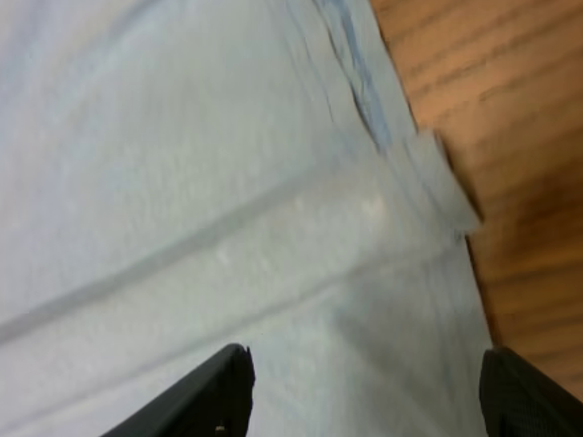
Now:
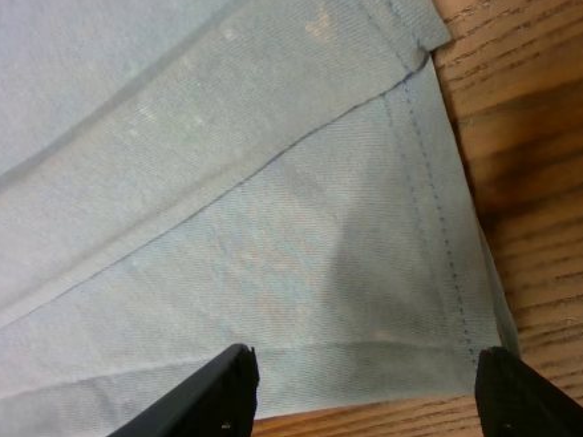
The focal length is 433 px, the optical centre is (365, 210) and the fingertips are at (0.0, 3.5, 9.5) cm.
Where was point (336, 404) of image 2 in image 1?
out of view
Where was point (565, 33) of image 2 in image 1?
[573, 226]
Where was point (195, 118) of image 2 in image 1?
[263, 266]
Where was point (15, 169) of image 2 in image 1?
[97, 288]
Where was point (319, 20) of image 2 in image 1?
[375, 203]
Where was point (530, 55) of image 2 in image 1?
[545, 239]
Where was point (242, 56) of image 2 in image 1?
[308, 222]
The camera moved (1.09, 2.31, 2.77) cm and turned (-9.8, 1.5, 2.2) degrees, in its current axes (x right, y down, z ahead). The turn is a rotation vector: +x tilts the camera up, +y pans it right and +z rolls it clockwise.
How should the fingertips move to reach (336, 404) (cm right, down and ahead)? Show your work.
Same point in image 1: out of view, so can't triangulate
Depth ≈ 15.8 cm
Right of the camera = (x - centre x) · depth / focal length = (336 - 365) · 15.8 / 433 = -1.1 cm
Down from the camera = (y - centre y) · depth / focal length = (404 - 210) · 15.8 / 433 = 7.1 cm
From the fingertips = (right, down, depth) - fingertips = (-1.1, 7.1, 15.8) - (0.0, 3.5, 9.5) = (-1.1, 3.6, 6.3) cm
If I closed now, would that point be between the fingertips? no
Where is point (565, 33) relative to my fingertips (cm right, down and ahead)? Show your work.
Same point in image 1: (573, 226)
Lens distortion: small
Without the rotation = (573, 226) rotated by (9.8, -1.5, -2.2) degrees = (560, 144)
Shift in y = 144 - 33 = 111 px
Pixels from centre = 144 - 210 = -66 px
Depth = (focal length · move down - pixels from centre · move ahead) / shift = (433 · 2.31 - (-66) · 2.77) / 111 = (1000.23 - (-182.82)) / 111 = 1183.05 / 111 = 10.7 cm
Right of the camera = (x - centre x) · depth / focal length = (565 - 365) · 10.7 / 433 = 4.9 cm
Down from the camera = (y - centre y) · depth / focal length = (33 - 210) · 10.7 / 433 = -4.4 cm
From the fingertips = (right, down, depth) - fingertips = (4.9, -4.4, 10.7) - (0.0, 3.5, 9.5) = (4.9, -7.9, 1.2) cm
If I closed now, would that point be between the fingertips? no
